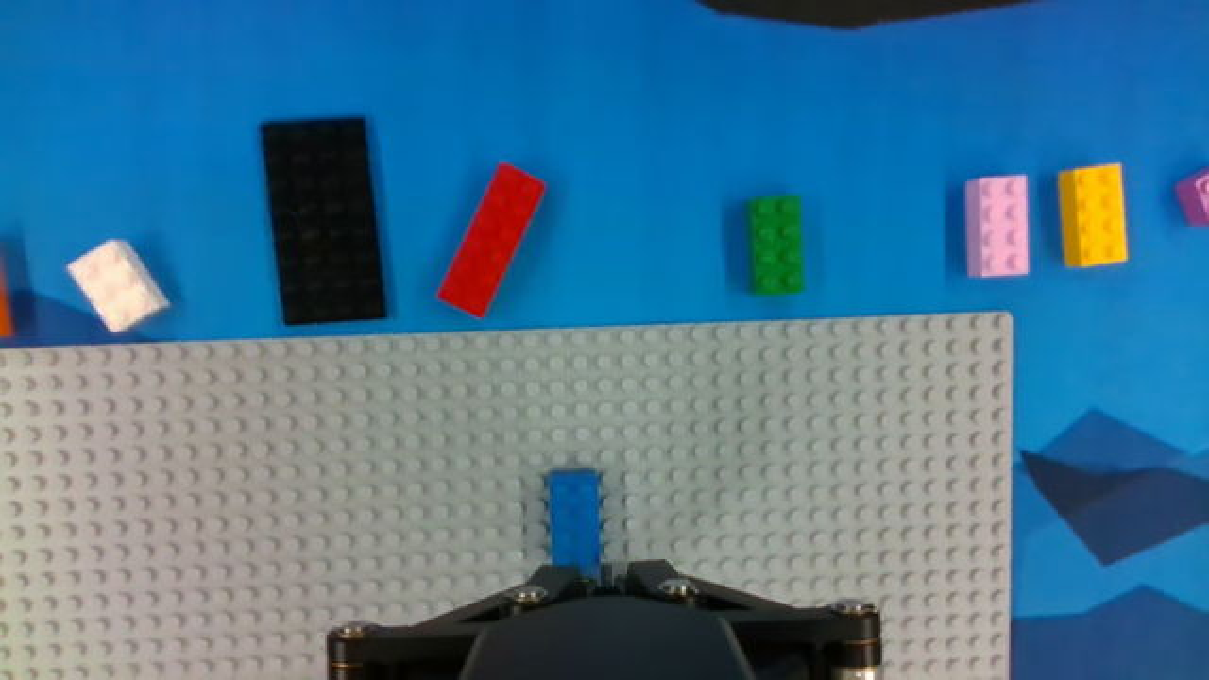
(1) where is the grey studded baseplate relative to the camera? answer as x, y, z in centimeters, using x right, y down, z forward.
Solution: (-10.5, 3.3, 27.5)
